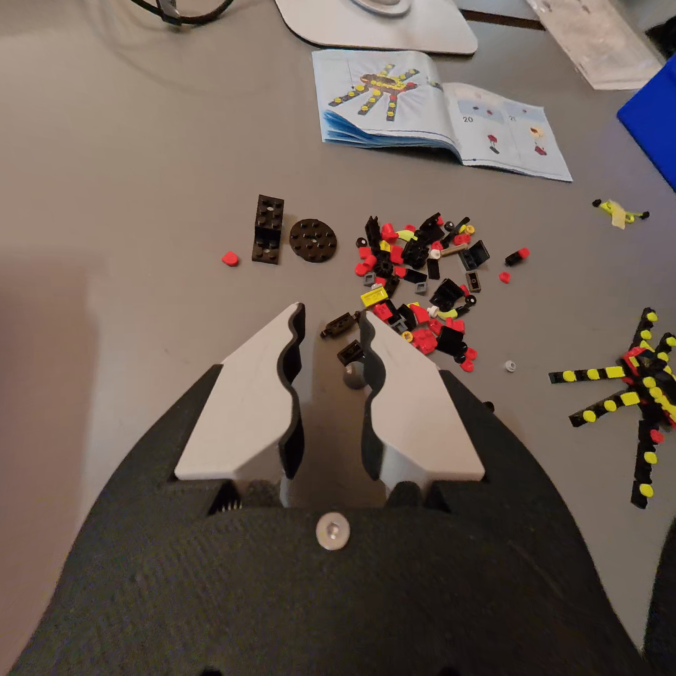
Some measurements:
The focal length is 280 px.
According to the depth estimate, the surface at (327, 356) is 6.8 in from the camera.
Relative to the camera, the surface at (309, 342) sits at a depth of 6.8 in.
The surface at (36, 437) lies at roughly 4.9 in from the camera.
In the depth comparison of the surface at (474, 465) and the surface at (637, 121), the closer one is the surface at (474, 465).
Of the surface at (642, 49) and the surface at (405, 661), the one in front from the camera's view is the surface at (405, 661).
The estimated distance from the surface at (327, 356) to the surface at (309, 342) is 0.5 in.
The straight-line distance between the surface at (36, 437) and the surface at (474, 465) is 6.9 in.
